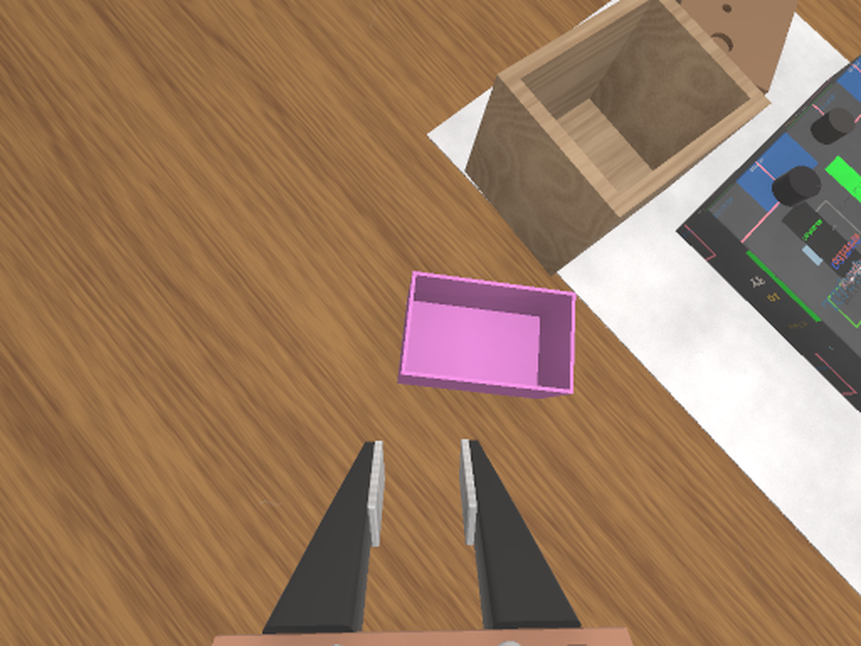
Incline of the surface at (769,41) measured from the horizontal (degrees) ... 0
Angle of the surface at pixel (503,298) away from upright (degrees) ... 0
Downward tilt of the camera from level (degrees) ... 76
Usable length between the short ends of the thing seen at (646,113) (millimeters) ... 96
